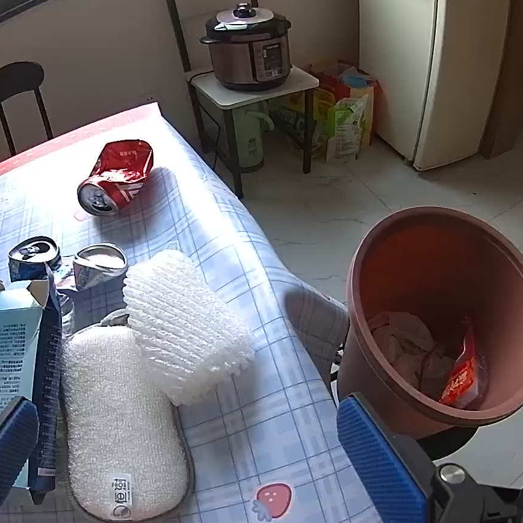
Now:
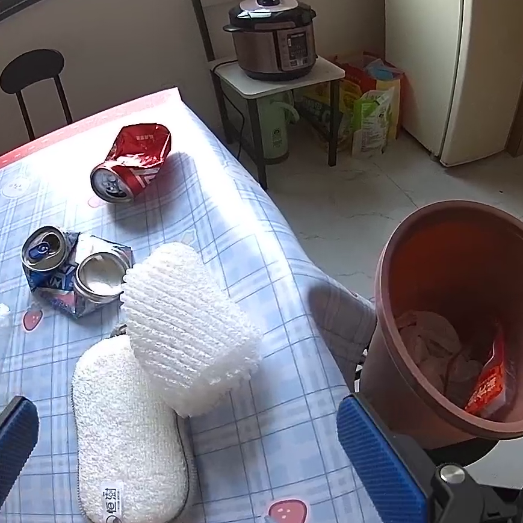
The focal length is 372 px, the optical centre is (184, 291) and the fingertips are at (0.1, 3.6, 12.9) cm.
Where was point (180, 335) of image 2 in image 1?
[185, 326]
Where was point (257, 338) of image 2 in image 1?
[250, 335]
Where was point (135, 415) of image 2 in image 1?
[137, 407]
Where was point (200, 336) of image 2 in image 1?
[203, 328]
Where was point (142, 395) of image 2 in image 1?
[142, 387]
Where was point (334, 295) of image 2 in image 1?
[309, 299]
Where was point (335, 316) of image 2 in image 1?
[309, 319]
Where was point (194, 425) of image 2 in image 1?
[184, 420]
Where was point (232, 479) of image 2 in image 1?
[221, 468]
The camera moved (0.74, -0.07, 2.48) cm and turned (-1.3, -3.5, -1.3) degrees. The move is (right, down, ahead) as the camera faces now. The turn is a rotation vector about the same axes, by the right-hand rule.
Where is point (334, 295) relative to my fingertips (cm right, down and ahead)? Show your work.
In image 1: (309, 299)
Lens distortion: small
With the camera's turn undone = (309, 299) rotated by (1.3, 3.5, 1.3) degrees = (335, 294)
Disparity in x = 335 - 334 = 1 px, too small to triangulate
Depth ≈ 26.5 cm
Right of the camera ≈ 11.4 cm
Down from the camera ≈ 0.3 cm
From the fingertips = (right, down, depth) - fingertips = (11.4, 0.3, 26.5) - (0.1, 3.6, 12.9) = (11.3, -3.3, 13.6) cm
Between the fingers? no
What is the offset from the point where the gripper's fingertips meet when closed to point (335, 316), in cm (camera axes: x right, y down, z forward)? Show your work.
In image 1: (309, 319)
Lens distortion: small
With the camera's turn undone = (309, 319) rotated by (1.3, 3.5, 1.3) degrees = (334, 314)
Disparity in y = 314 - 316 = -2 px, too small to triangulate
Depth ≈ 26.8 cm
Right of the camera ≈ 11.6 cm
Down from the camera ≈ 1.9 cm
From the fingertips = (right, down, depth) - fingertips = (11.6, 1.9, 26.8) - (0.1, 3.6, 12.9) = (11.5, -1.7, 13.9) cm
Between the fingers? no
